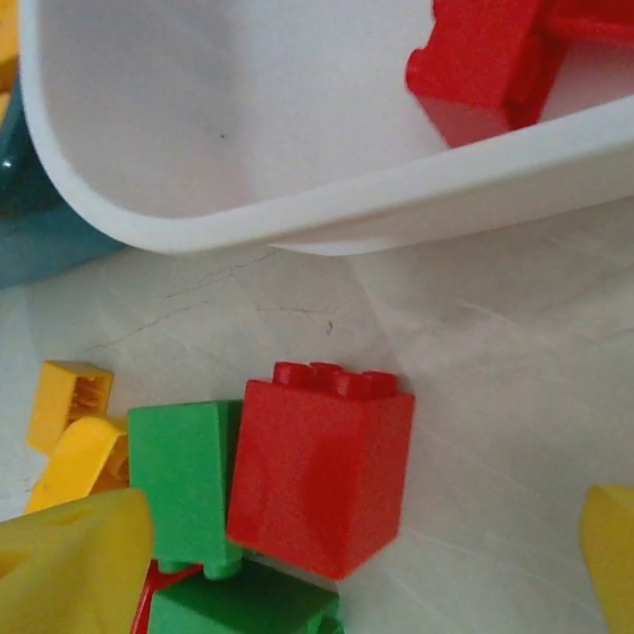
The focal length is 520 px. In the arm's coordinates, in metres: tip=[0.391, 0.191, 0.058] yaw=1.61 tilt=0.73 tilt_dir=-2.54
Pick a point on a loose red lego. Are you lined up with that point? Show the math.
Loose red lego: at (322, 470)
Spot straight below the gripper: (438, 478)
Gap right in the image ≈ -0.016 m
Gap up in the image ≈ 0.006 m
Image right, in the arm's axes = (cos(yaw), sin(yaw)) = (cos(1.61), sin(1.61)) = (-0.039, 0.999)
Image up, in the arm's axes = (-sin(yaw), cos(yaw)) = (-0.999, -0.039)
Move = gap right * image right + gap up * image up = -0.016 * (-0.039, 0.999) + 0.006 * (-0.999, -0.039) = (-0.005, -0.016) m
New position = tip + move = (0.391, 0.191) + (-0.005, -0.016) = (0.386, 0.175) m
Length of the move = sqrt((-0.005)^2 + (-0.016)^2) = 0.017 m
Lined up (within 0.02 m)? 0.017 < 0.02, so yes
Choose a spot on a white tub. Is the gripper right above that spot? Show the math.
White tub: at (205, 144)
Spot straight below the gripper: (438, 478)
Gap right in the image ≈ -0.055 m
Gap up in the image ≈ 0.091 m
Image right, in the arm's axes = (cos(yaw), sin(yaw)) = (cos(1.61), sin(1.61)) = (-0.039, 0.999)
Image up, in the arm's axes = (-sin(yaw), cos(yaw)) = (-0.999, -0.039)
Move = gap right * image right + gap up * image up = -0.055 * (-0.039, 0.999) + 0.091 * (-0.999, -0.039) = (-0.089, -0.058) m
New position = tip + move = (0.391, 0.191) + (-0.089, -0.058) = (0.302, 0.133) m
Length of the move = sqrt((-0.089)^2 + (-0.058)^2) = 0.106 m
Lined up (within 0.02 m)? 0.106 >= 0.02, so no
